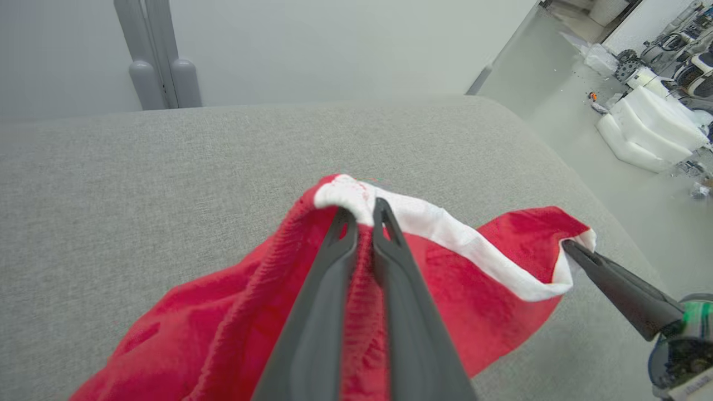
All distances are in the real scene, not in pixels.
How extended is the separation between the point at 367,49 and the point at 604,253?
620mm

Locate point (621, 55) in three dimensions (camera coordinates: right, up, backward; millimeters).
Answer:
(2782, 1426, -2757)

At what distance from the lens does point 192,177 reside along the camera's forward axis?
0.750ft

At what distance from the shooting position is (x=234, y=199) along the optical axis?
0.227 meters

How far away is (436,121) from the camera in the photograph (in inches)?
16.03

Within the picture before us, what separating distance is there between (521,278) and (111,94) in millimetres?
687

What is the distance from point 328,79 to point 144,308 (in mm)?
640

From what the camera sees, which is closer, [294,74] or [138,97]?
[138,97]

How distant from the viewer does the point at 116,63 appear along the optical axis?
0.449 meters

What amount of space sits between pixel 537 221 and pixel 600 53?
3.858 metres

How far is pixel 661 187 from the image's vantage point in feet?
5.084

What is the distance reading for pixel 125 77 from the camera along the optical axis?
0.473m

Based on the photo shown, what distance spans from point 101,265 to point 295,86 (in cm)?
57.8

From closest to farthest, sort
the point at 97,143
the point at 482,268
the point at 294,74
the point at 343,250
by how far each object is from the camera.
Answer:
1. the point at 343,250
2. the point at 482,268
3. the point at 97,143
4. the point at 294,74

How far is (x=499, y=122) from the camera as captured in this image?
0.473 metres

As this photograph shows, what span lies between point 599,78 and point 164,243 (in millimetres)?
3467

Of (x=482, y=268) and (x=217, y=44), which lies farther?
(x=217, y=44)

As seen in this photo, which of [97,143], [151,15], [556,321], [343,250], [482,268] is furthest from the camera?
[151,15]

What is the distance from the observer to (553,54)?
250.4 cm

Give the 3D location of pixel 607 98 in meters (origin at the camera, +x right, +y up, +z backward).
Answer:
(2.056, 0.751, -2.176)

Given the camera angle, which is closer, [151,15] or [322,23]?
[151,15]

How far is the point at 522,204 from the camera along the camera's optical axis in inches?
13.67

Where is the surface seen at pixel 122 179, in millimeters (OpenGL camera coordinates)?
(-190, 8, -210)
